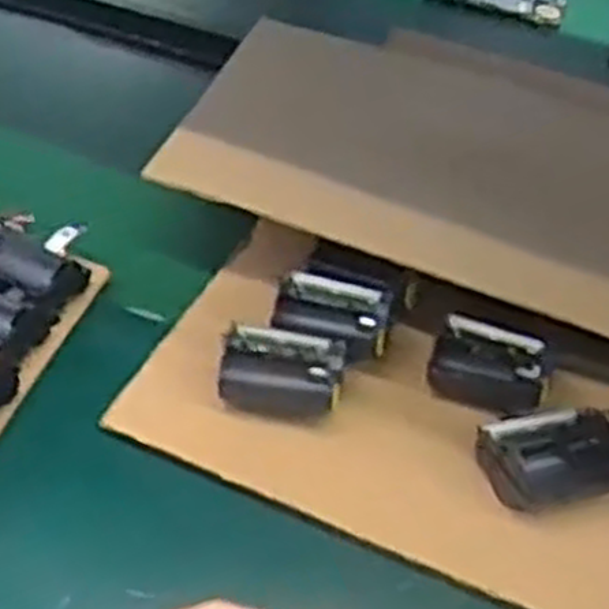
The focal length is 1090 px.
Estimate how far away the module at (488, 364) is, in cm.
64.9
